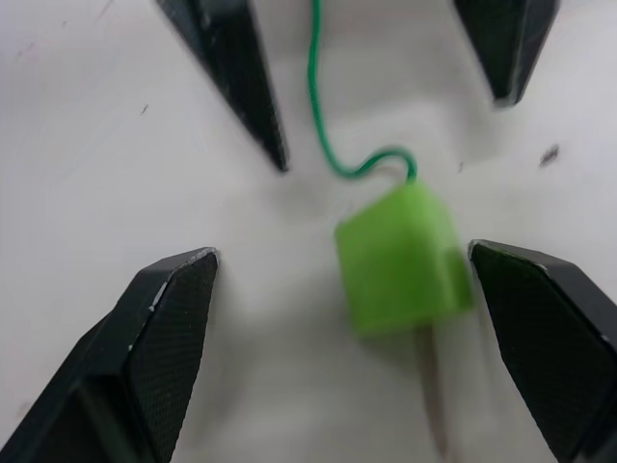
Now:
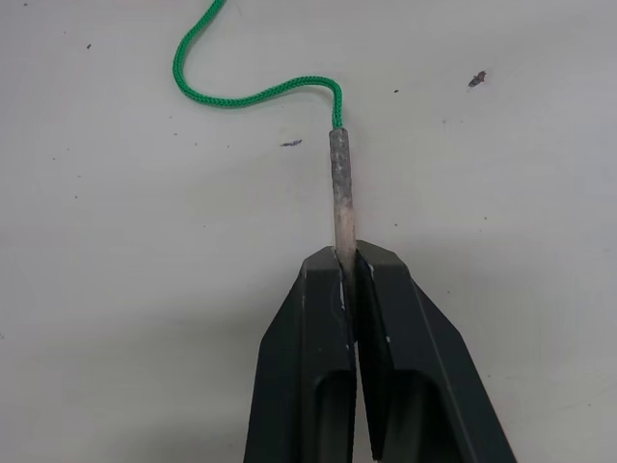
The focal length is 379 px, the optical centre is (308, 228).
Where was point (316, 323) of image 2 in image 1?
on the gripper
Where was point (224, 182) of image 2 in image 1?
[278, 265]
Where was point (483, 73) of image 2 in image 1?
[553, 152]
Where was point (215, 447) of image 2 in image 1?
out of view
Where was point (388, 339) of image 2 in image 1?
on the gripper
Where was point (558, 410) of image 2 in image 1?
out of view
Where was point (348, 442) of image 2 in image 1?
on the gripper
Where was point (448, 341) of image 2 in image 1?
on the gripper
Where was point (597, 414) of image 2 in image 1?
out of view
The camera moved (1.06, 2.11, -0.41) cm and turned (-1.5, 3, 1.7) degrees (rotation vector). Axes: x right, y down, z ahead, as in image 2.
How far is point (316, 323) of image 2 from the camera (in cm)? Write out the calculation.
In image 1: it moves with the camera, so can't triangulate
Depth by eye ≈ 6.6 cm
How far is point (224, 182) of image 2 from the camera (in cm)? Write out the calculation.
In image 1: (278, 265)
Lens distortion: small
Corrected for the turn = (278, 265) rotated by (1.5, -3, -1.7) degrees = (259, 256)
Parallax in y = 256 − 182 = 74 px
Pixels from centre = 256 − 228 = 28 px
Depth = (focal length × move down − pixels from centre × move ahead) / parallax = (379 × 2.11 − 28 × (-0.41)) / 74 = (799.69 − (-11.48)) / 74 = 811.17 / 74 = 11.0 cm
